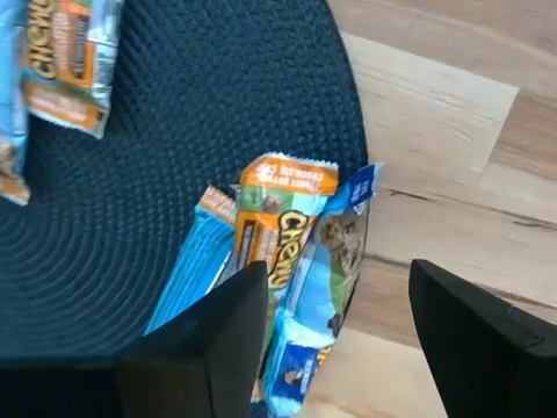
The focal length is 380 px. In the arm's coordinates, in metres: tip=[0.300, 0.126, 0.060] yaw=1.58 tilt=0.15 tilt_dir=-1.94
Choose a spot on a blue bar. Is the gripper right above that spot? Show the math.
Blue bar: at (325, 285)
Where the gripper would land: (345, 220)
Error right in the picture ≈ -0.007 m
Error up in the picture ≈ -0.027 m
Picture right, in the arm's axes = (cos(yaw), sin(yaw)) = (cos(1.58), sin(1.58)) = (-0.009, 1.000)
Picture up, in the arm's axes = (-sin(yaw), cos(yaw)) = (-1.000, -0.009)
Move = error right · picture right + error up · picture up = -0.007 · (-0.009, 1.000) + (-0.027) · (-1.000, -0.009) = (0.027, -0.007) m
Goal = tip + move = (0.300, 0.126) + (0.027, -0.007) = (0.327, 0.119) m
Length of the move = √(0.027² + (-0.007)²) = 0.028 m
Lined up (within 0.02 m)? 0.028 ≥ 0.02, so no
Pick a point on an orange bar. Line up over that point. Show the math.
Orange bar: at (273, 226)
Where the gripper would land: (345, 220)
Error right in the picture ≈ -0.028 m
Error up in the picture ≈ -0.002 m
Picture right, in the arm's axes = (cos(yaw), sin(yaw)) = (cos(1.58), sin(1.58)) = (-0.009, 1.000)
Picture up, in the arm's axes = (-sin(yaw), cos(yaw)) = (-1.000, -0.009)
Move = error right · picture right + error up · picture up = -0.028 · (-0.009, 1.000) + (-0.002) · (-1.000, -0.009) = (0.002, -0.028) m
Goal = tip + move = (0.300, 0.126) + (0.002, -0.028) = (0.302, 0.098) m
Length of the move = √(0.002² + (-0.028)²) = 0.028 m
Lined up before the move (within 0.02 m)? 0.028 ≥ 0.02, so no
